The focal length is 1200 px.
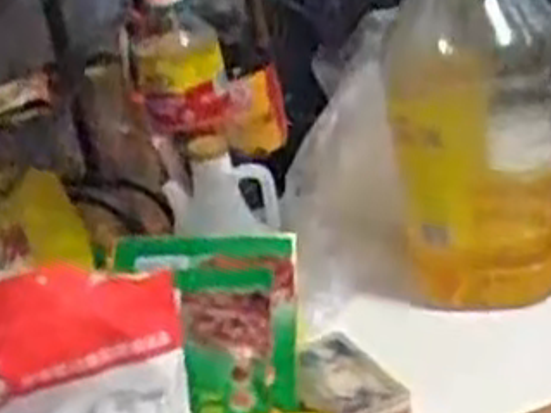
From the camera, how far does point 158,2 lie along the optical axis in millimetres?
1192

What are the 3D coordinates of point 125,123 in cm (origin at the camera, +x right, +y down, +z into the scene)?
(-14.0, -7.8, 118.5)

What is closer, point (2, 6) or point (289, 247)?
point (289, 247)

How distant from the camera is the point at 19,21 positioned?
1023 mm

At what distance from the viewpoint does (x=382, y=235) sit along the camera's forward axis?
106.3cm

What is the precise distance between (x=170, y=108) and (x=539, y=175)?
353 mm

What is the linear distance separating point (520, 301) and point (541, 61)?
215 millimetres

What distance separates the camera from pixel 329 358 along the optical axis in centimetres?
91.4

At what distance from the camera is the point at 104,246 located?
958mm

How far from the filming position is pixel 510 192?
3.405 ft

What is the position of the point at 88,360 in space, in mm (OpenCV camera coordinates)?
(-118, 100, 802)

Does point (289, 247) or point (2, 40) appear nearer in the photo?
point (289, 247)

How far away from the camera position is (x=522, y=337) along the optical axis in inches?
40.91

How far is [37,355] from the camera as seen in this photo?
31.27 inches

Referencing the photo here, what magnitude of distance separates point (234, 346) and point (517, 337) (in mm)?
278

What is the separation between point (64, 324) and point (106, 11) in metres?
0.72

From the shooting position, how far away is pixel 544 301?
104.3 cm

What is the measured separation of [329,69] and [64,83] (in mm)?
453

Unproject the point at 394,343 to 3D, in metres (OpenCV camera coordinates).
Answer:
(0.105, 0.121, 1.053)

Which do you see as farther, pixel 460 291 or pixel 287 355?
pixel 460 291

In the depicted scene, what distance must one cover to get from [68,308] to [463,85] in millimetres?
407
